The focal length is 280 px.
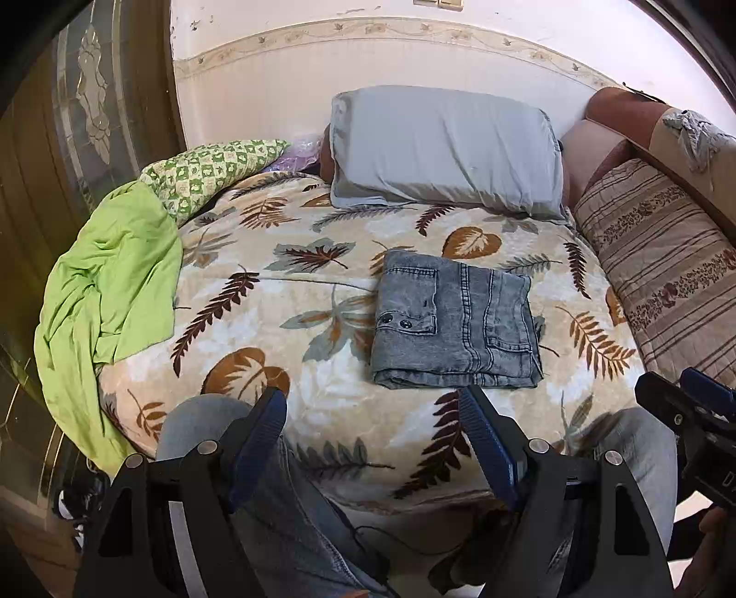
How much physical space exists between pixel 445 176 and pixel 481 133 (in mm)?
182

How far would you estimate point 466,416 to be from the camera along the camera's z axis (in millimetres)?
110

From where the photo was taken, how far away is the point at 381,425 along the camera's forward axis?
0.32 meters

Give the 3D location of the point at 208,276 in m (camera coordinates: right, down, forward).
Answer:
(-0.316, -0.073, 0.476)

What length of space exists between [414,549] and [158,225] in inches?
36.42

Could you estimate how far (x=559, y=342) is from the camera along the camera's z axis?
390 millimetres

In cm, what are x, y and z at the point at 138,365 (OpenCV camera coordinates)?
(-38.0, 8.2, 33.8)

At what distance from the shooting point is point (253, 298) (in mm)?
441

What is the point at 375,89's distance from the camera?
2.055ft

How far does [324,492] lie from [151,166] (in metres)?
0.87

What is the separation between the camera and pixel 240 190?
2.319ft

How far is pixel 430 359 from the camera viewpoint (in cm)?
31.3

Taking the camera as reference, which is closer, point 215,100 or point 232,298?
point 232,298

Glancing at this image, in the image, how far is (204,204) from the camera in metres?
0.63

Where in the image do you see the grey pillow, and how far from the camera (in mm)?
(446, 147), 617 mm

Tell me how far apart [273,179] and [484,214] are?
1.985 feet

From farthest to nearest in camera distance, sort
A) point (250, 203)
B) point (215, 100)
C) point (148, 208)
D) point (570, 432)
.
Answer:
point (215, 100) > point (250, 203) > point (148, 208) > point (570, 432)

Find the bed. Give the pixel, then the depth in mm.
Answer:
(285, 368), 355 mm
